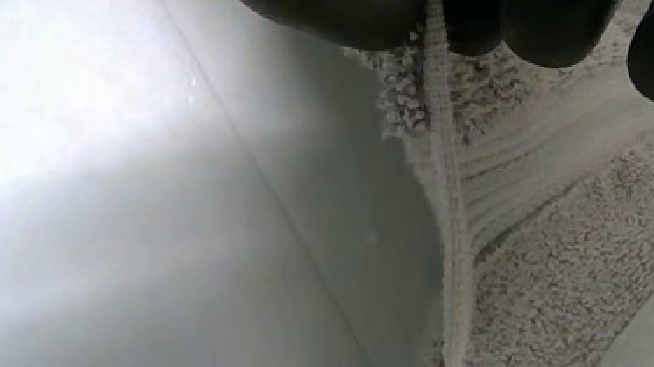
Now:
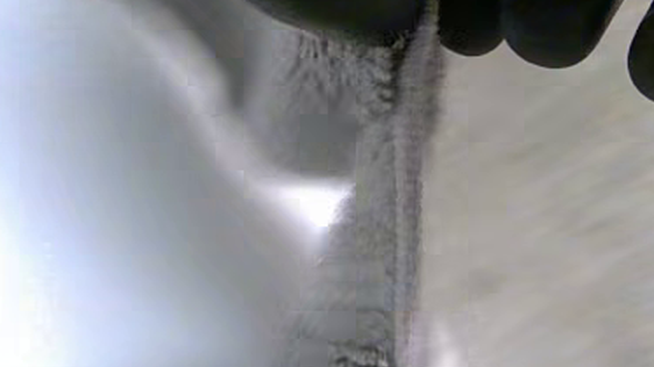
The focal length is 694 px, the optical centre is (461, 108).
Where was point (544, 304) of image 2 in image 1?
out of view
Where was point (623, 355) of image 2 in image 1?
out of view
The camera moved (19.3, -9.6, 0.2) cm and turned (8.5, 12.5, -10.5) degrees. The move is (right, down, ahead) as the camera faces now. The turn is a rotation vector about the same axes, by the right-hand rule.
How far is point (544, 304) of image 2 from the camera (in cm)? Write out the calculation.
In image 1: out of view, so can't triangulate
Depth by eye ≈ 59.8 cm
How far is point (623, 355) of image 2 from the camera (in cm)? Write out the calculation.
In image 1: out of view, so can't triangulate
Depth by eye ≈ 56.4 cm
